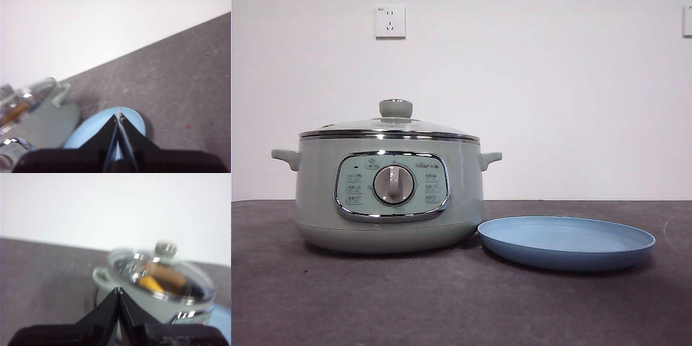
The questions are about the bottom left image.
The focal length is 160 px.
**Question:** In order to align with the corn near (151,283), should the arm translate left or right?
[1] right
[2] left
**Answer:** [1]

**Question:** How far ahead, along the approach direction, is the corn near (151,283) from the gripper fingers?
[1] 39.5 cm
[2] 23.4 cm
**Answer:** [2]

